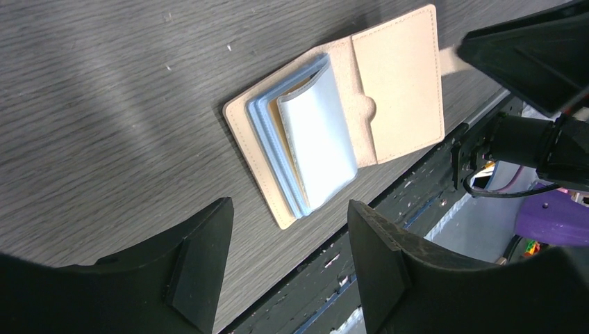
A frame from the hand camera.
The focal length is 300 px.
further back: the holder at pixel <396, 83> or the spot at pixel <229, 218> ... holder at pixel <396, 83>
the spot at pixel <151, 199> or the spot at pixel <51, 149> in front ... spot at pixel <51, 149>
real distance the spot at pixel <229, 218> to the holder at pixel <396, 83> (cm) ... 14.8
estimated depth of the spot at pixel <405, 75> (cm) ... 20.6
3D distance between the spot at pixel <14, 282> and the spot at pixel <51, 149> (cm) ... 11.4
line length the spot at pixel <37, 86> to the spot at pixel <151, 199> (cm) ... 6.8
the spot at pixel <79, 208> depth estimate (cm) ... 13.8
the spot at pixel <37, 86> camera depth (cm) ... 11.8
